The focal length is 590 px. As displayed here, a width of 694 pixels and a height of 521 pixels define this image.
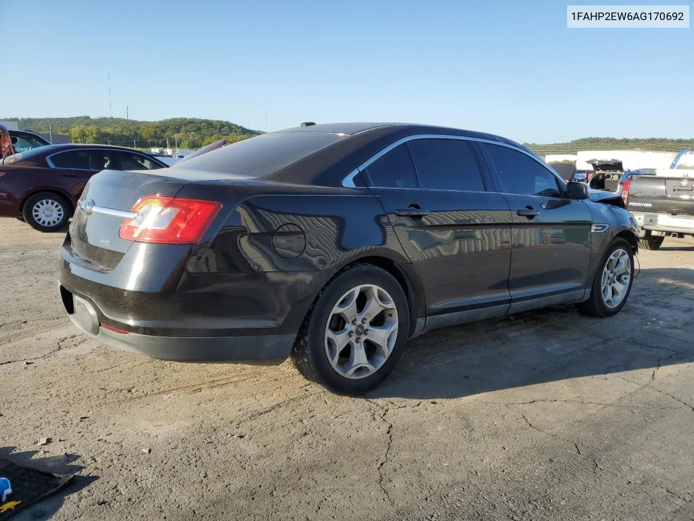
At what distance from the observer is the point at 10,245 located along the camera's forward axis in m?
8.20

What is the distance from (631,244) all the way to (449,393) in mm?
3349

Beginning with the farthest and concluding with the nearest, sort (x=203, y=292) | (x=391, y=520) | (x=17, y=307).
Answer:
(x=17, y=307)
(x=203, y=292)
(x=391, y=520)

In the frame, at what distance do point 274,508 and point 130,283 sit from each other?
50.1 inches

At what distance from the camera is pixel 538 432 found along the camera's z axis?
10.3 ft

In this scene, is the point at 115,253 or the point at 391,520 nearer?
the point at 391,520

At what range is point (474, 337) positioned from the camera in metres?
4.73

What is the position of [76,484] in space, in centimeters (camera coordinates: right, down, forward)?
(-114, 94, 247)

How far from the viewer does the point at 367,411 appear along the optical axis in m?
3.32

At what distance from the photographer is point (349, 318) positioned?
11.1 ft

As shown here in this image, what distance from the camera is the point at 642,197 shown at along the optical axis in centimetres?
1032

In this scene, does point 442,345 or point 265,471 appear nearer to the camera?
point 265,471

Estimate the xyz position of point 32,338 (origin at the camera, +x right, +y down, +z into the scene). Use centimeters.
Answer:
(-227, 56, 423)

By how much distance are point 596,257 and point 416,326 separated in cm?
235

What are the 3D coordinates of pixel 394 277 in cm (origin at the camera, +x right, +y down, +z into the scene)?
(30, 10, 366)

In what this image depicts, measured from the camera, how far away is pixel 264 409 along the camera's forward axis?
3273 mm

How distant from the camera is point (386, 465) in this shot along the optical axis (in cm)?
275

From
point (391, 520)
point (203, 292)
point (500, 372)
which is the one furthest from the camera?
point (500, 372)

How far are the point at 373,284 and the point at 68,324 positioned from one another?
8.61 feet

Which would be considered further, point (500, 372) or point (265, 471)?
point (500, 372)

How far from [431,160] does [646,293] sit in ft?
13.3

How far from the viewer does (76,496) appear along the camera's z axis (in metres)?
2.39

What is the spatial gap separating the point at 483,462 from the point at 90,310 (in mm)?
2139
